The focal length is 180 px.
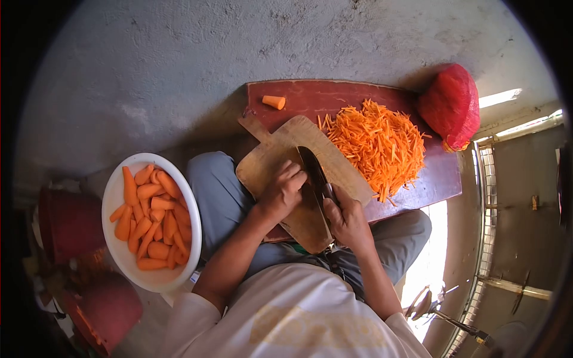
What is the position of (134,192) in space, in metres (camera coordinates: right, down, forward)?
(-0.454, 0.015, 0.374)

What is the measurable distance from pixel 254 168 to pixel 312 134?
0.540 feet

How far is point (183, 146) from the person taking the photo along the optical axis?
828 millimetres

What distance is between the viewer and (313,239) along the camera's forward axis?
43.1cm

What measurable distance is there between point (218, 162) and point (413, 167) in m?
0.558

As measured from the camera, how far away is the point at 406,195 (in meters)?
0.512

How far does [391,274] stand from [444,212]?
110.8 centimetres

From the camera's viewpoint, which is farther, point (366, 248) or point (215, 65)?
point (215, 65)

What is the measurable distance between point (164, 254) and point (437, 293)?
1.769 meters

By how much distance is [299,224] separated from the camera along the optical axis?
431mm

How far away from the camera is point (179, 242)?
0.390 meters

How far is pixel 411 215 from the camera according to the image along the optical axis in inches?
18.22

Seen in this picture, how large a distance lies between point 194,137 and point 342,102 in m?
0.682

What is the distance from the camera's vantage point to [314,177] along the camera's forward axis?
438 millimetres

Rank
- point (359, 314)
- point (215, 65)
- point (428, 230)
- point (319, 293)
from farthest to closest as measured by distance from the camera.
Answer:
point (428, 230) → point (215, 65) → point (319, 293) → point (359, 314)

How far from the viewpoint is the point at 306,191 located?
1.441 ft

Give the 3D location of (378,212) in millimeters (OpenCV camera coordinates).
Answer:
(248, 72, 489)

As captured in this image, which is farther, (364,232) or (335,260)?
(335,260)

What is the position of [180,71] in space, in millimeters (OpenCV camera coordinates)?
(-285, -294, 325)

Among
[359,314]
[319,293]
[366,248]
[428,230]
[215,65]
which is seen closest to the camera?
[359,314]

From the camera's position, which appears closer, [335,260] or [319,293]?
[319,293]

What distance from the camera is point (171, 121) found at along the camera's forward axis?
1.865 feet

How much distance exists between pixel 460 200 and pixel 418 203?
47.86 inches
